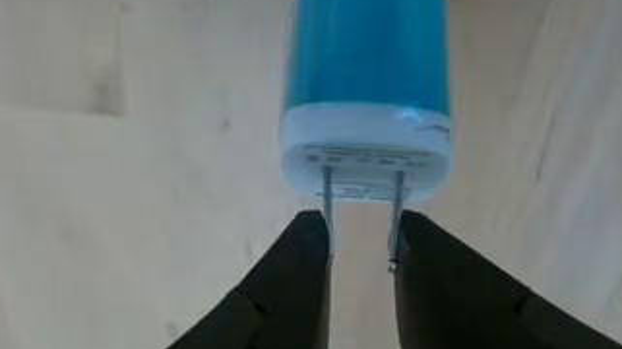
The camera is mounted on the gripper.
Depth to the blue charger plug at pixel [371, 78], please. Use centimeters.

About 10 centimeters.

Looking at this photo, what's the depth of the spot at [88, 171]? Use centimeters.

The camera is 18 centimeters from the spot at [88, 171].

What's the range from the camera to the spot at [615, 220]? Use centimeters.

18 centimeters or so.

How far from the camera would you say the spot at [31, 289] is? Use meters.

The camera is 0.21 meters from the spot at [31, 289].

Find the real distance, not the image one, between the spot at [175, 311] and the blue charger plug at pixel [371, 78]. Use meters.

About 0.14 meters.

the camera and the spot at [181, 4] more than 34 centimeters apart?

no

